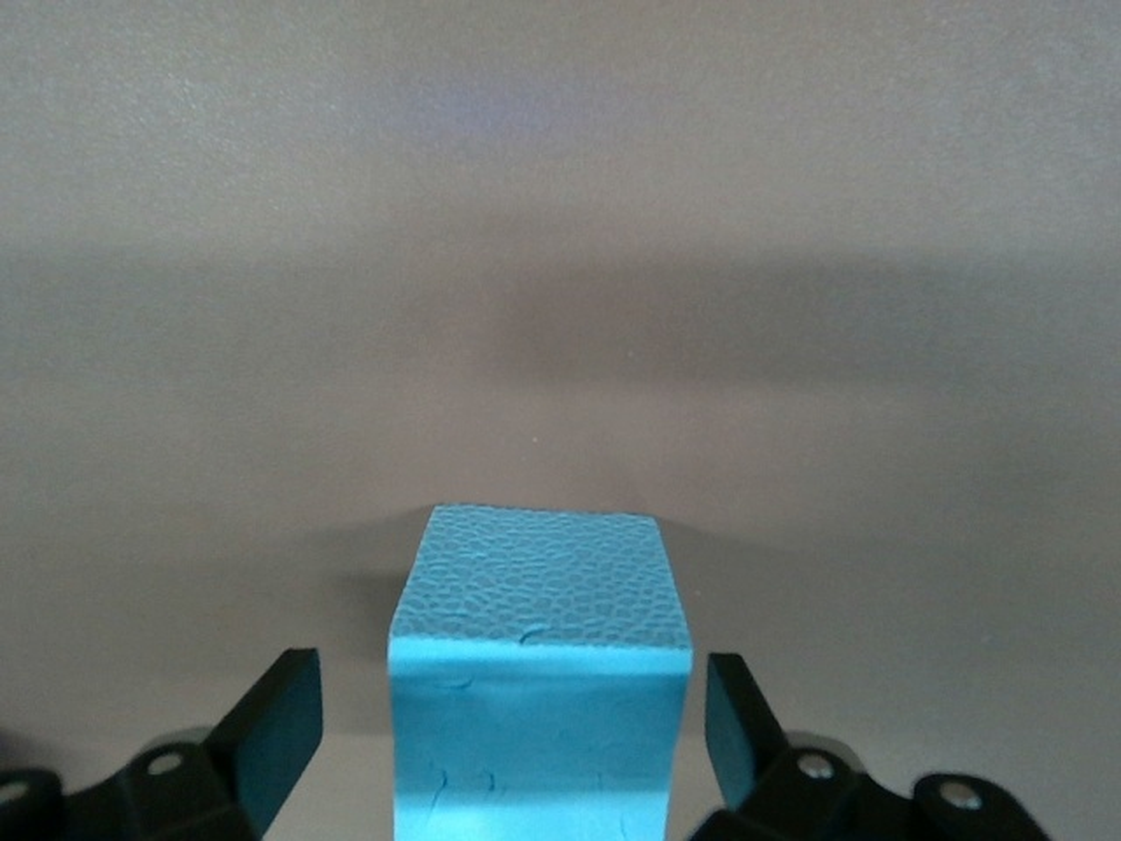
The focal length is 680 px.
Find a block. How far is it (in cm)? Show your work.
Pixel: (543, 649)
Endpoints: (389, 672), (687, 672)
Size in pixels = 687 - 389 = 298 px
Real size: about 5.7 cm
Depth = focal length * real size / size in pixels = 680 * 5.7 / 298 = 13.0 cm
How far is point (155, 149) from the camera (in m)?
0.151
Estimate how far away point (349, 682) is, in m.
0.197
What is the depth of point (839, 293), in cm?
16.4
